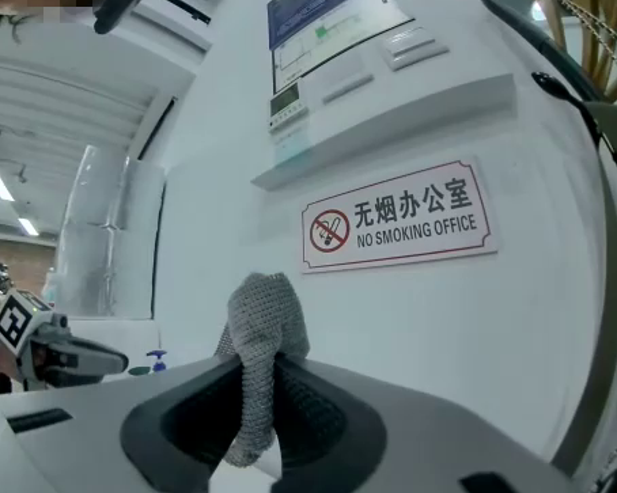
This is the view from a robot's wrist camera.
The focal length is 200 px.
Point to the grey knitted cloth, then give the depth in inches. (261, 332), 3.7 inches
